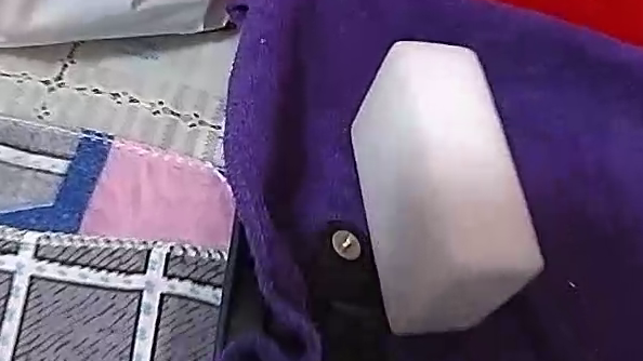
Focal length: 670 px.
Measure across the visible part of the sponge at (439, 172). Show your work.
True span ≈ 9.0 cm
Endpoints: (411, 41), (473, 327)
Span in the image = √((473 − 411)² + (327 − 41)²) = 293 px
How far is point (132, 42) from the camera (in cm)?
23.2
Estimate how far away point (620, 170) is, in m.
0.277
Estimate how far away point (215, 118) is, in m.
0.231
